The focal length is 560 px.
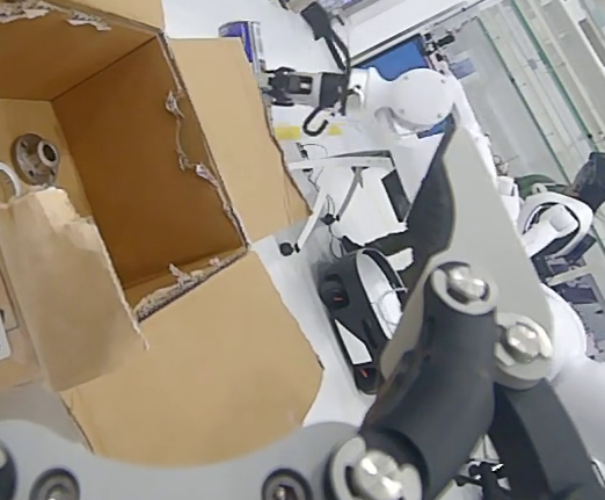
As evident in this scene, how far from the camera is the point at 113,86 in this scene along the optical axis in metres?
0.543

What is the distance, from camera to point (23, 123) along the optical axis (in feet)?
1.695

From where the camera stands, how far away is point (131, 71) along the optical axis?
0.534 meters

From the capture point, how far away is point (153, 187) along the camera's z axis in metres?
0.556

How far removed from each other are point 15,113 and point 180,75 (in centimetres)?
17.5

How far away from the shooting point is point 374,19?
258.87 inches

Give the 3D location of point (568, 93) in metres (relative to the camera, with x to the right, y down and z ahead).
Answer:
(3.417, -2.023, 7.701)

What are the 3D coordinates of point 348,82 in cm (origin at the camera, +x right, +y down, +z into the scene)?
(6.6, -22.1, 75.2)

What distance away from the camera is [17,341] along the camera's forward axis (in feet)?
0.870

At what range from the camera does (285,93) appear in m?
0.754

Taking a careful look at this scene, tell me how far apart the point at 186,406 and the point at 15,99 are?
14.01 inches

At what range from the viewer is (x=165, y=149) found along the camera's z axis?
1.784 feet

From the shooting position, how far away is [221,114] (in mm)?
575

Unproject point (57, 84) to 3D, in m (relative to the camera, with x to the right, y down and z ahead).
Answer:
(-0.247, -0.164, 0.520)
